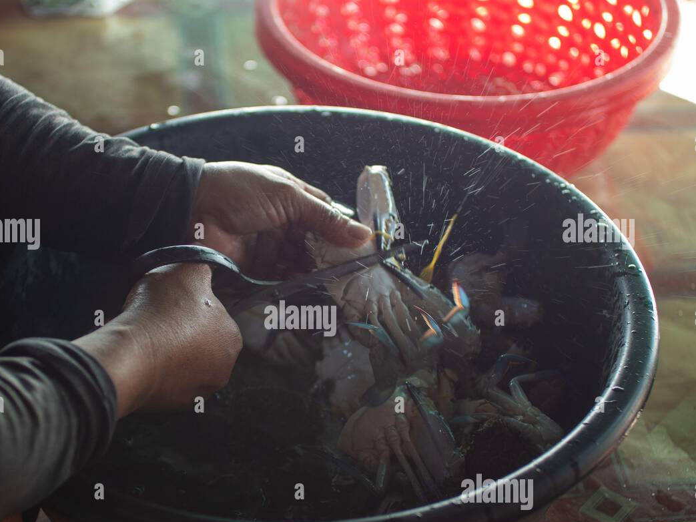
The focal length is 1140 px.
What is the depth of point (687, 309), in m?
1.013
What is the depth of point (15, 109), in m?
0.776
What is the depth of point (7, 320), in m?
0.787
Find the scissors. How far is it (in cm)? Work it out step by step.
Pixel: (256, 286)
Opposite edges: (131, 274), (422, 247)
Size in pixels = √((422 − 131)² + (274 − 247)²) = 292 px
Physical size ≈ 20.4 cm
Distance = focal length × physical size ÷ size in pixels = 1140 × 20.4 ÷ 292 = 79.6 cm
